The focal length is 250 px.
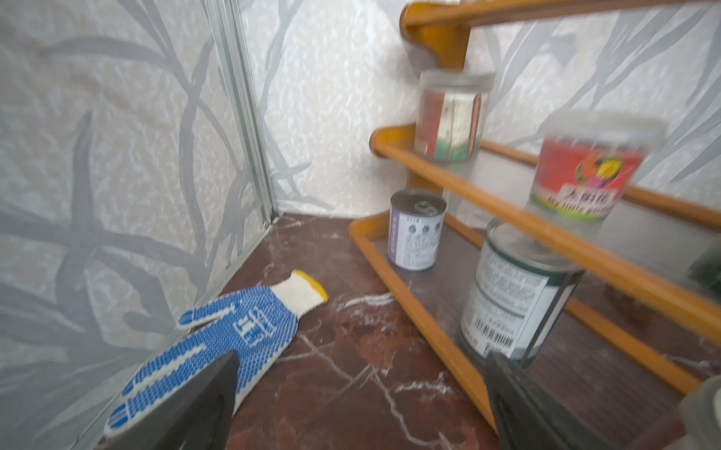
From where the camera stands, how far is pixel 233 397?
92 millimetres

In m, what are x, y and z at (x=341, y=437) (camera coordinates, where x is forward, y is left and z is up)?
(0.214, 0.015, -0.170)

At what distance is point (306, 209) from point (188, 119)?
261mm

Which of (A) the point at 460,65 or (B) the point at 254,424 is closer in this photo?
(B) the point at 254,424

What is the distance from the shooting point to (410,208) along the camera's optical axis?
0.33 metres

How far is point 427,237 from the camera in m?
0.33

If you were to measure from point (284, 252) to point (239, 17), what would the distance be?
1.176ft

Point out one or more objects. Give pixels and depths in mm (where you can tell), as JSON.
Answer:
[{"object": "glass jars", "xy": [449, 125]}, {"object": "metal tins", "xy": [417, 230], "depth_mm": 325}]

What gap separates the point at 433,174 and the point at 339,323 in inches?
7.67

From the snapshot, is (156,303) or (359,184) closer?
(156,303)

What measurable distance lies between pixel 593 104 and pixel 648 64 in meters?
0.07

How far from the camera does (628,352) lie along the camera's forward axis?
0.845ft

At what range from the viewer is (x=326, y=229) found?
1.547 ft

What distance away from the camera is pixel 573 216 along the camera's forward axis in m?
0.19

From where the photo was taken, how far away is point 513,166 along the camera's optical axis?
28.8 cm

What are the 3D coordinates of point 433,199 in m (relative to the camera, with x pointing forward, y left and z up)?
(0.350, -0.104, 0.031)

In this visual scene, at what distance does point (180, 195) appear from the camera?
358 mm
